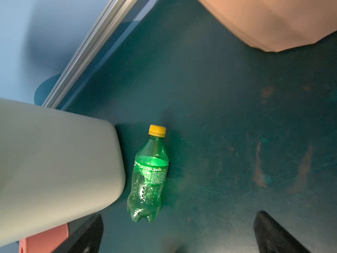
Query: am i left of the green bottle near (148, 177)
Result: No.
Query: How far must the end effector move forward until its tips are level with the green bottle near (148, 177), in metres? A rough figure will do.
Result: 0.14
